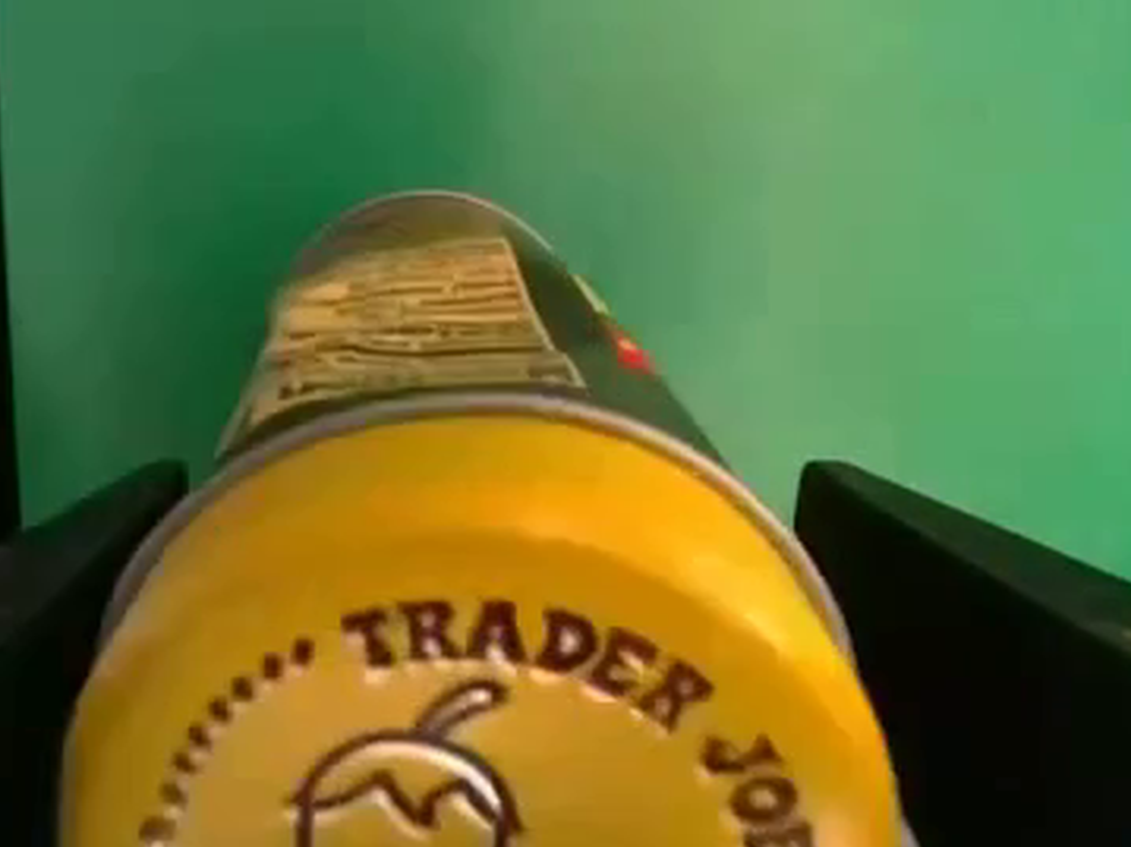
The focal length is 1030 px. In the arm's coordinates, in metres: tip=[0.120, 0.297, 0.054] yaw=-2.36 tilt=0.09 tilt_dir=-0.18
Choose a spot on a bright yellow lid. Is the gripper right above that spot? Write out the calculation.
Bright yellow lid: pixel (477, 684)
Spot straight below the gripper: (500, 365)
Error right in the picture ≈ -0.005 m
Error up in the picture ≈ 0.016 m (as if seen from straight overhead; perspective puts the point's pixel below the landing spot)
Picture right, in the arm's axes = (cos(yaw), sin(yaw)) = (cos(-2.36), sin(-2.36)) = (-0.710, -0.704)
Picture up, in the arm's axes = (-sin(yaw), cos(yaw)) = (0.704, -0.710)
Move = error right · picture right + error up · picture up = -0.005 · (-0.710, -0.704) + 0.016 · (0.704, -0.710) = (0.015, -0.008) m
Target = tip + move = (0.120, 0.297) + (0.015, -0.008) = (0.135, 0.289) m
Distance to move = √(0.015² + (-0.008)²) = 0.017 m
Lined up (within 0.02 m)? 0.017 < 0.02, so yes
